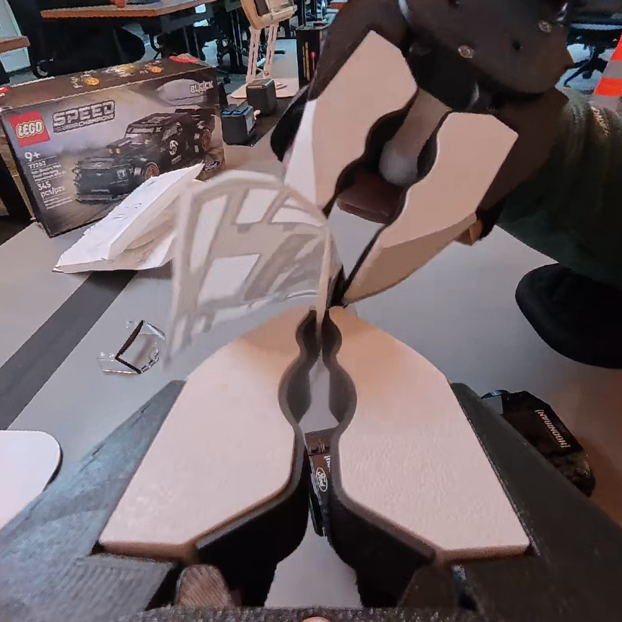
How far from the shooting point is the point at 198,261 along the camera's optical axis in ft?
0.339

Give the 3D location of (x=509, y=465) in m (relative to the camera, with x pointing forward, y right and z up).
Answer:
(0.074, 0.035, -0.027)

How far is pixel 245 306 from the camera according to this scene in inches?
4.79

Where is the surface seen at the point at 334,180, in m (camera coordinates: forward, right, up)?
(0.148, 0.008, 0.042)

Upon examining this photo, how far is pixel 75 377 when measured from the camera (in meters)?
0.351

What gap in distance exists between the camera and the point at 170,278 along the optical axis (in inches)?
18.21

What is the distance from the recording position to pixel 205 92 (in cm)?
60.6

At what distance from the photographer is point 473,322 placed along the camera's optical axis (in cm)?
37.5

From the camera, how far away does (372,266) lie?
14.5 cm

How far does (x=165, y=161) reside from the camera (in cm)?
60.7

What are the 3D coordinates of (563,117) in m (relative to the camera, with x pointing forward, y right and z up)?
(0.260, 0.147, 0.110)

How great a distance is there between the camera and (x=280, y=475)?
72 millimetres
